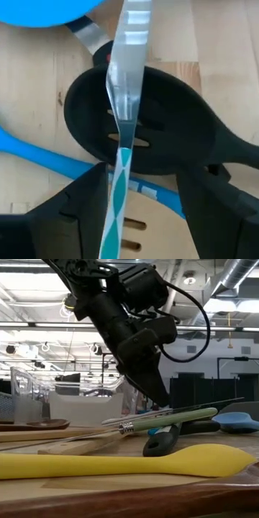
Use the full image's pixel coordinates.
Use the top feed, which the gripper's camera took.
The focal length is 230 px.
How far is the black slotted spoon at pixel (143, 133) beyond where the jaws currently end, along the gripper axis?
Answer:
~31 mm.
